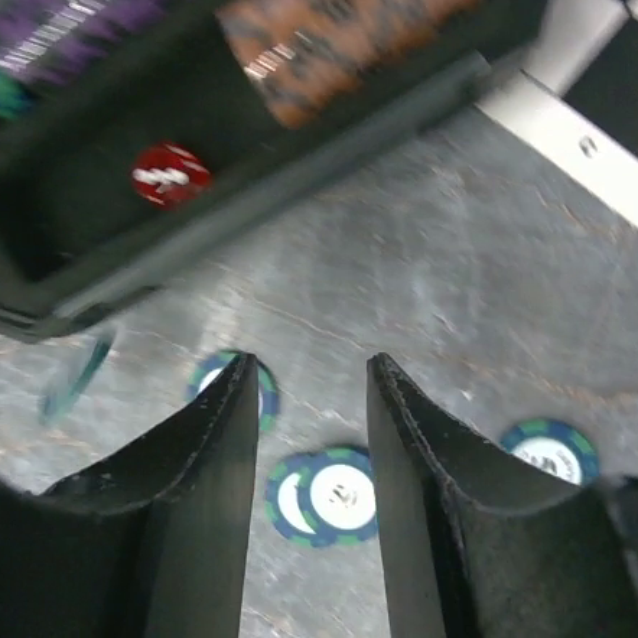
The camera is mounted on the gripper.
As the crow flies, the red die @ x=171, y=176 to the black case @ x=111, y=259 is 3.3 centimeters.
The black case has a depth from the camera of 20.3 centimeters.
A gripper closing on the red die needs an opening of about 2.1 centimeters.
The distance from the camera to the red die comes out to 20.2 centimeters.
